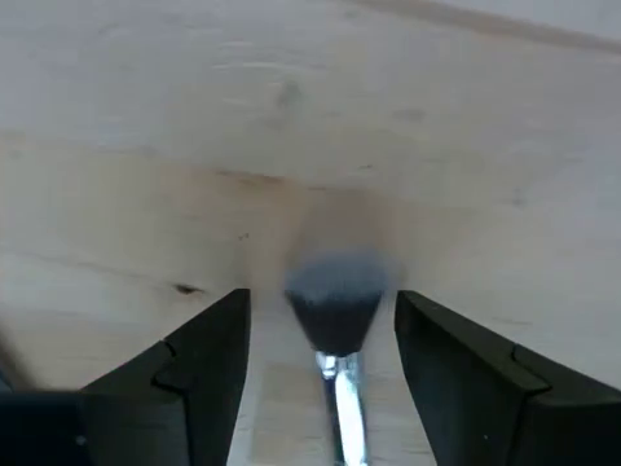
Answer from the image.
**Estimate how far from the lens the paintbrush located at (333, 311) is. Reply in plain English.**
The camera is 4.6 inches from the paintbrush located at (333, 311).

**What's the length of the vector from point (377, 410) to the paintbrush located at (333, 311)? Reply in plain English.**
I get 1.5 inches.

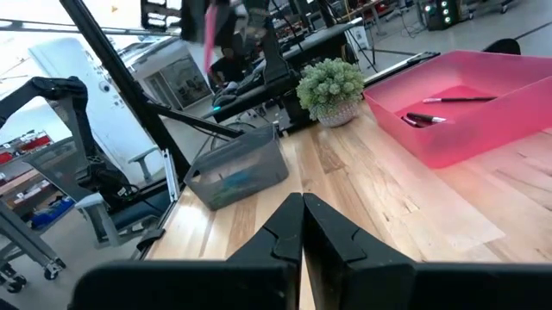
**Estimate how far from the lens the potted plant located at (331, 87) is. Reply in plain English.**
The camera is 22.1 inches from the potted plant located at (331, 87).

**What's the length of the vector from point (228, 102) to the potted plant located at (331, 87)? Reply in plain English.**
I get 33.1 inches.

